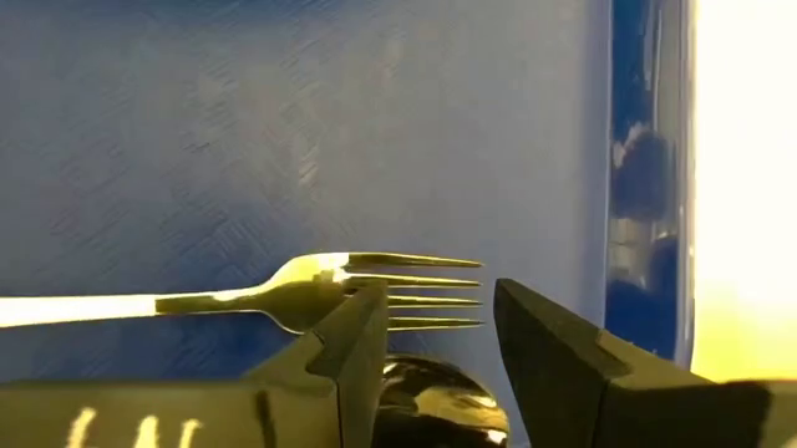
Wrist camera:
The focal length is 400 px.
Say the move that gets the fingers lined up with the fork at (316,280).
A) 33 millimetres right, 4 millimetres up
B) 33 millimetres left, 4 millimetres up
B
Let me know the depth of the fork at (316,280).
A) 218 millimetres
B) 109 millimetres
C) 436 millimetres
B
